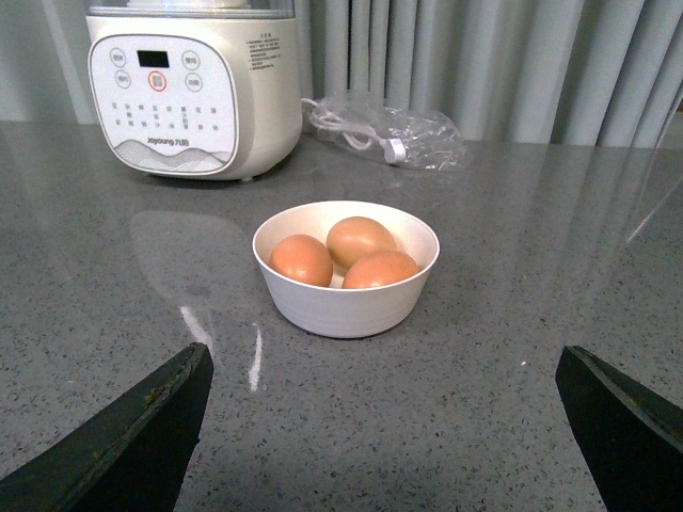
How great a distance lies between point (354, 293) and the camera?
0.226m

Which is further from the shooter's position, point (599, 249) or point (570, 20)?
point (570, 20)

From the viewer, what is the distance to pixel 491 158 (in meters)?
0.594

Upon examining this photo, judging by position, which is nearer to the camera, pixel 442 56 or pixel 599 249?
pixel 599 249

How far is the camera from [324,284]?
0.891 ft

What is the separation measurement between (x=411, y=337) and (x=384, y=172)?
311 mm

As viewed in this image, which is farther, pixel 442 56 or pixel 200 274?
pixel 442 56

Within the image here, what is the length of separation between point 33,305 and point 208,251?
12.5cm

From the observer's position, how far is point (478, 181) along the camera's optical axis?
50.9 centimetres

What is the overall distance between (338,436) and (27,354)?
0.190m

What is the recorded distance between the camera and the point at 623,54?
59.2 cm

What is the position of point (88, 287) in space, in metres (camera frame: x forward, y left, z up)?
(0.305, 0.184, -0.019)

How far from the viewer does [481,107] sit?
654 mm

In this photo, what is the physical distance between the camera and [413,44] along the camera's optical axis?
0.614 metres

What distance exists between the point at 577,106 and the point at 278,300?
622 mm

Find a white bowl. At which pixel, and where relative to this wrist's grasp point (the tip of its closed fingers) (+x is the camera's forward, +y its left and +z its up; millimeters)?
[342,309], offset (135, 8, -4)

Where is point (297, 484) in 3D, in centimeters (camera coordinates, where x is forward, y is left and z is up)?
(18.2, 2.0, -9.7)

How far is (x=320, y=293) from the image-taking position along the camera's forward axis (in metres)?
0.228
